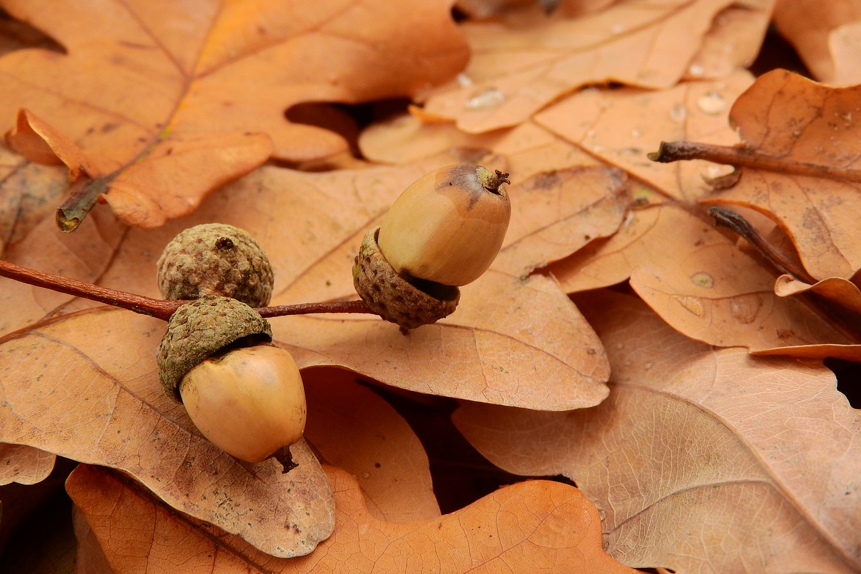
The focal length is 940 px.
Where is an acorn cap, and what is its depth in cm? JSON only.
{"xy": [215, 266], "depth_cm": 12.6}
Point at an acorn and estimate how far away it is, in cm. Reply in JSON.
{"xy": [233, 378], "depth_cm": 11.3}
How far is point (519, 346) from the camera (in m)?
0.13
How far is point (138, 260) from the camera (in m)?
0.15
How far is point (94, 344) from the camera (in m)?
0.13
